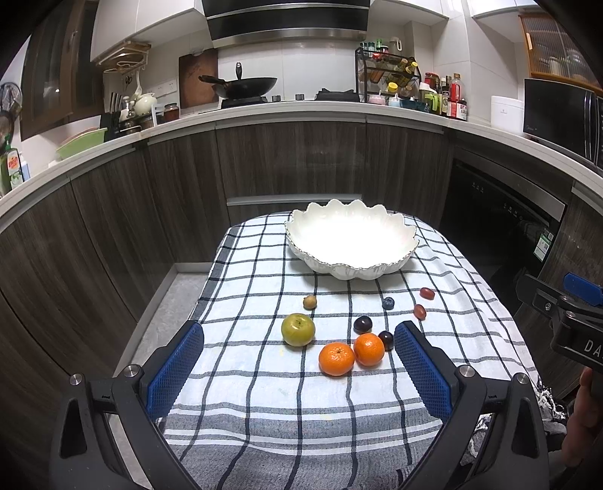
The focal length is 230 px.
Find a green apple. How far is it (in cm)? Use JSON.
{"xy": [298, 329], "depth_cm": 29.7}
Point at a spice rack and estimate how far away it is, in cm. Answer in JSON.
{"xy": [386, 70], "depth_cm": 87.1}
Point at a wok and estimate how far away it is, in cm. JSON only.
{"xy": [245, 87], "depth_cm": 82.1}
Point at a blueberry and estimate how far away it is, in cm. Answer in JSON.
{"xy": [387, 302], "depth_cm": 36.4}
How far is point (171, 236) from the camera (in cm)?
106.4
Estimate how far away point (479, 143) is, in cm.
57.0
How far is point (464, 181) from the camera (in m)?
0.71
